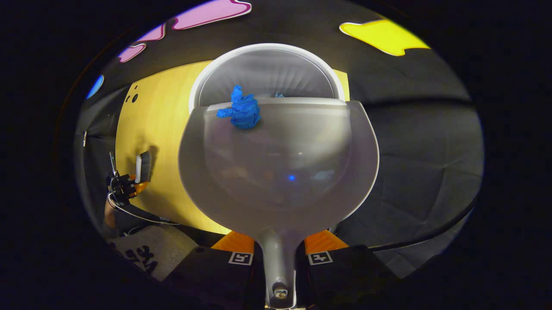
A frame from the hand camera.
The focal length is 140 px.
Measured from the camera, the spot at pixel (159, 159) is fifteen inches away.
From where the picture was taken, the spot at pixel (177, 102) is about fourteen inches away.
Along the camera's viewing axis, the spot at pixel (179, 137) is fifteen inches out.
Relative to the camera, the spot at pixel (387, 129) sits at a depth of eighteen inches.
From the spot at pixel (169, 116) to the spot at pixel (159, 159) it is seven inches.
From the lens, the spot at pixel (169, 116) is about fourteen inches away.
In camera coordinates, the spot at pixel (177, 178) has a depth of sixteen inches.
